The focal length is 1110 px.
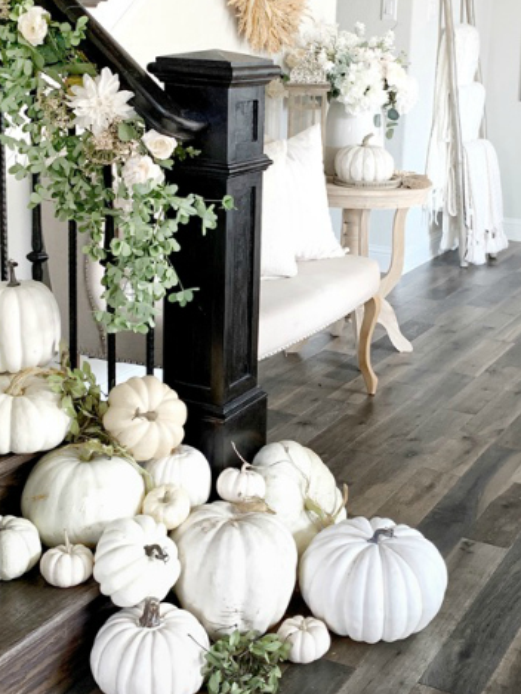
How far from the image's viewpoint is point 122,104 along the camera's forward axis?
234 centimetres

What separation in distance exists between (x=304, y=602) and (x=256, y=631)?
8.6 inches

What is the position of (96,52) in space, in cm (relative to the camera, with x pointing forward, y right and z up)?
(241, -36, 65)

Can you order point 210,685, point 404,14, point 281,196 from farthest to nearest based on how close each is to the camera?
point 404,14, point 281,196, point 210,685

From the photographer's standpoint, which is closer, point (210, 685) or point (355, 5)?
point (210, 685)

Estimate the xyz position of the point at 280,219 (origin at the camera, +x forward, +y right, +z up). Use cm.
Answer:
(358, 6, 41)

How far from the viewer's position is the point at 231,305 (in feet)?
8.71

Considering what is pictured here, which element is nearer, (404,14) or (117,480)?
(117,480)

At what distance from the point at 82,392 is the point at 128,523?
379mm

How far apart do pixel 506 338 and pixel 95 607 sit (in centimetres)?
289

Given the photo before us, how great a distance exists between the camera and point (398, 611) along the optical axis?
2419 millimetres

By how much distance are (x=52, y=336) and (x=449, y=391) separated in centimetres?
196

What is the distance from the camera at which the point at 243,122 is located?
2.54 m

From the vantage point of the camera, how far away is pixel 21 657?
2120 millimetres

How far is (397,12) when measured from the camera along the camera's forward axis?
554cm

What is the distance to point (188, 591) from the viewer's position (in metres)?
2.37

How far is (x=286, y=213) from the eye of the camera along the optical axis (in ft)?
11.9

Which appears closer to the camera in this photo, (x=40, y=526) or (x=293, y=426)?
(x=40, y=526)

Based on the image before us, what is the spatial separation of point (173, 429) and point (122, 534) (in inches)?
12.9

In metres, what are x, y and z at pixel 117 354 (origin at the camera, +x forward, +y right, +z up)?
(3.25, -0.41, -0.02)

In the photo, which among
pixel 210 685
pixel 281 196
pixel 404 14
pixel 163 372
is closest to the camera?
pixel 210 685

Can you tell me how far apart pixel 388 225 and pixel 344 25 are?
43.4 inches

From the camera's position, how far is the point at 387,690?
91.1 inches
